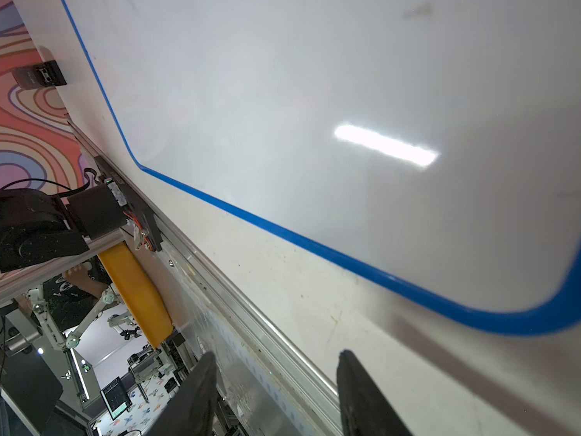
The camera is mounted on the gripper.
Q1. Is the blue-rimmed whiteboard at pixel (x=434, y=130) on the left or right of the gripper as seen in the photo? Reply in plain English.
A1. Right, as far as I can tell.

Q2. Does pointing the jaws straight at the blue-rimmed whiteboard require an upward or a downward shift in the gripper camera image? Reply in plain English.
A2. Up in the wrist-cam view.

